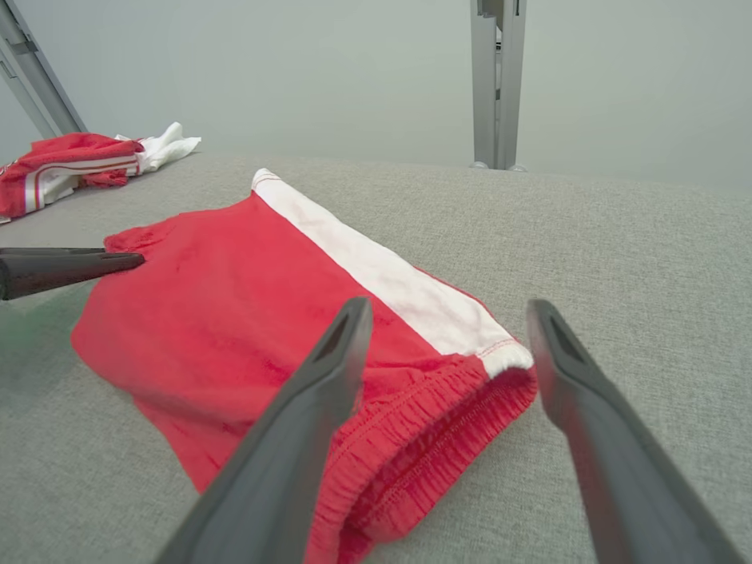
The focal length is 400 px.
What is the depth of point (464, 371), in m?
0.162
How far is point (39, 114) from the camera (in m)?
0.861
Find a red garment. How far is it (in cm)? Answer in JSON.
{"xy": [9, 192], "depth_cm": 40.7}
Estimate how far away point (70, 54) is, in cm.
82.9
